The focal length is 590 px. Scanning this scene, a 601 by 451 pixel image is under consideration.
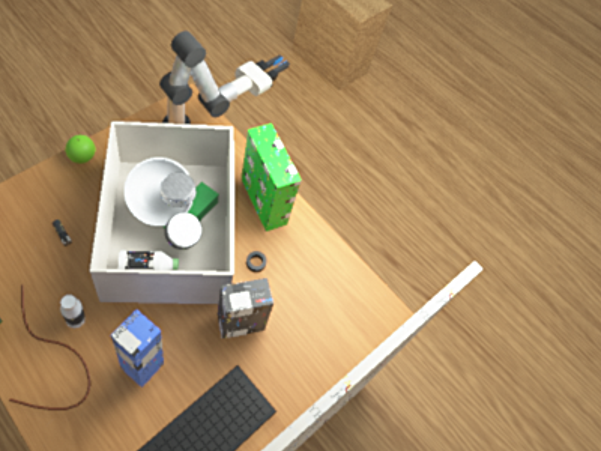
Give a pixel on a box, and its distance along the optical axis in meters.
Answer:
(269, 178), 1.356 meters

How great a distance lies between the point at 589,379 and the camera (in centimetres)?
216.1

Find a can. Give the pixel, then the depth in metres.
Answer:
(178, 190), 1.381 metres

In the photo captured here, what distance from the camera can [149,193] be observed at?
143.1cm

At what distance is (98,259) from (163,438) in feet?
1.30

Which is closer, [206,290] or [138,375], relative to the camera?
[138,375]

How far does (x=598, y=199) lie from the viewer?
256.6 centimetres

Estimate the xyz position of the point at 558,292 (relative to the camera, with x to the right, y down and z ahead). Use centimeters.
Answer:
(95.5, 24.4, 231.1)

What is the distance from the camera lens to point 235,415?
50.00 inches

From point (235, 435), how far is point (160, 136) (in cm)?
72.2

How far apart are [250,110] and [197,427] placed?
5.080 ft

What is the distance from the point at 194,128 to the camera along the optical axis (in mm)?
1433

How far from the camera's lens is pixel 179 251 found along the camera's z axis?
4.733 feet

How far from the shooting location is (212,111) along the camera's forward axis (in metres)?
1.50

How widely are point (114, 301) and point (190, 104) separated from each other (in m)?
0.63

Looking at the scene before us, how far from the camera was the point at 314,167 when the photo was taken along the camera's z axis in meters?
2.40

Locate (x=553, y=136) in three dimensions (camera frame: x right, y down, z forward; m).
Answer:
(1.124, -0.404, 2.705)
